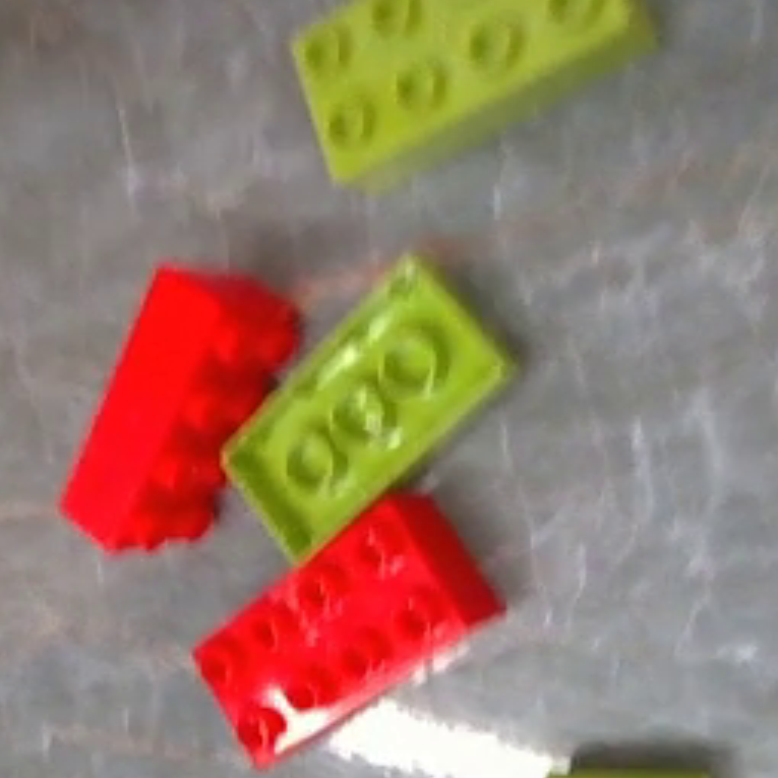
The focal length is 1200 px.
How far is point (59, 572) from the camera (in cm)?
32.2
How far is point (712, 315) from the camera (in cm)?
22.0
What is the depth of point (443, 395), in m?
0.244
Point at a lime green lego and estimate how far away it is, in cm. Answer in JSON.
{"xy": [514, 10], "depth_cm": 21.7}
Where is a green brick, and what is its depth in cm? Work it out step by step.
Position in the image: (407, 367)
Edges: (305, 356), (412, 464)
Span in the image = sqrt((412 - 305)^2 + (464 - 356)^2) = 152 px
True span ≈ 3.3 cm
Depth = focal length * true span / span in the image = 1200 * 3.3 / 152 = 26.1 cm
